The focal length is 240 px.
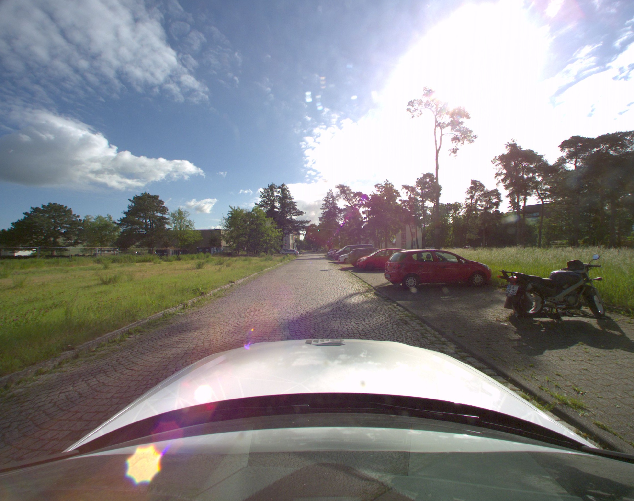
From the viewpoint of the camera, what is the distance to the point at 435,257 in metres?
8.84

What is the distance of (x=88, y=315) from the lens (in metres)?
4.81

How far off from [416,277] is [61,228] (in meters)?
102

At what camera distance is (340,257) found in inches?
1005

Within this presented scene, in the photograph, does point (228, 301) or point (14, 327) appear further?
point (228, 301)

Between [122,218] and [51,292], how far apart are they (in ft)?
238

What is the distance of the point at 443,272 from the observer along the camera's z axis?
28.6 feet

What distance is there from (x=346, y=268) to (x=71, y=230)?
9409cm

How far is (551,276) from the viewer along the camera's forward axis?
4972 mm

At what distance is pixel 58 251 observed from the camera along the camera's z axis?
2772 inches

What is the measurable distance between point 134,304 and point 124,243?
7704 centimetres

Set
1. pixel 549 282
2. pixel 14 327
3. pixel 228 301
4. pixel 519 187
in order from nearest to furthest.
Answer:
pixel 14 327
pixel 549 282
pixel 228 301
pixel 519 187

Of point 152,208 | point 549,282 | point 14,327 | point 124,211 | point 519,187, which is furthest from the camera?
point 152,208

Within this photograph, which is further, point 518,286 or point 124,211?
point 124,211

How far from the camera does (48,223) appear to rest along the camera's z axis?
69.3 meters

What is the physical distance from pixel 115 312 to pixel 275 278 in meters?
7.04

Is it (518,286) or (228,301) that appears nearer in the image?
(518,286)

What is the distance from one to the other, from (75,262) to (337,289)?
1095 inches

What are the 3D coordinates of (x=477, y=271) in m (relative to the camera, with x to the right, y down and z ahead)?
(5.77, 0.80, 8.76)

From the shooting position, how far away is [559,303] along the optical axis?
4.83 meters

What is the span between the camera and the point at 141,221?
6752 cm

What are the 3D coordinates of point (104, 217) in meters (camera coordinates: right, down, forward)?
(-68.02, -9.73, 74.52)

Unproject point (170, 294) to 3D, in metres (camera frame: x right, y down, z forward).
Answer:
(-4.63, 1.38, 7.28)
